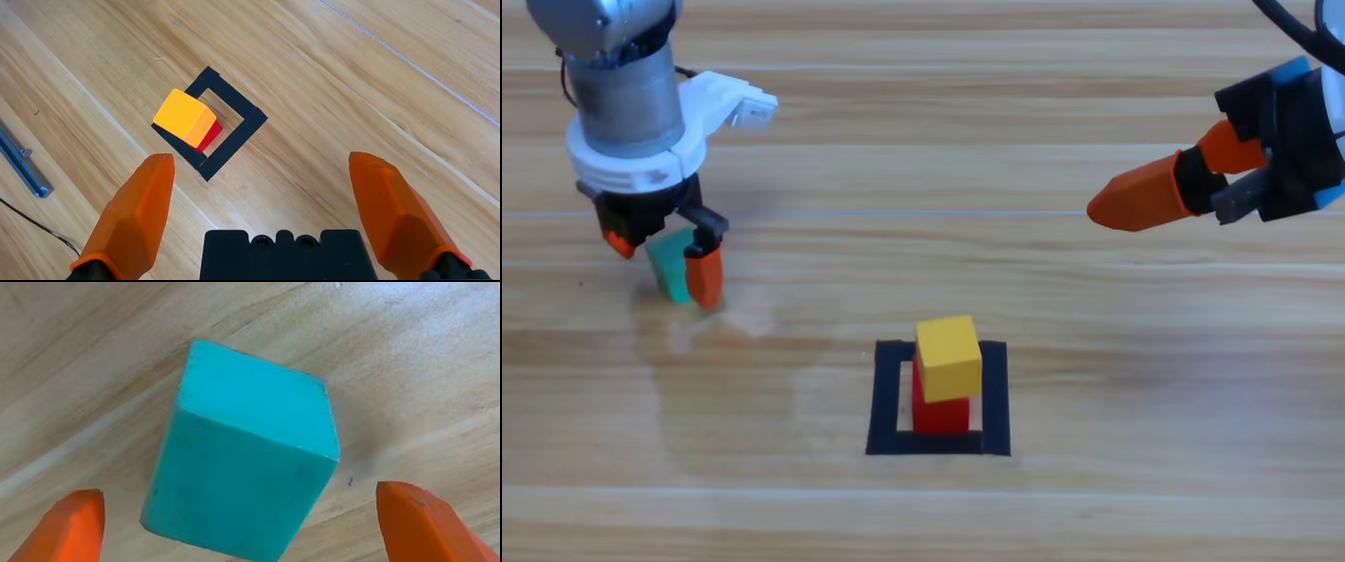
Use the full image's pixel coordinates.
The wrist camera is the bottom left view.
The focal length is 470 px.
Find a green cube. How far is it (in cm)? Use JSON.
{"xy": [241, 468], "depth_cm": 11.0}
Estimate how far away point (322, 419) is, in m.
0.118
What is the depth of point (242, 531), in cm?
12.3
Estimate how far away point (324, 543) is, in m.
0.180
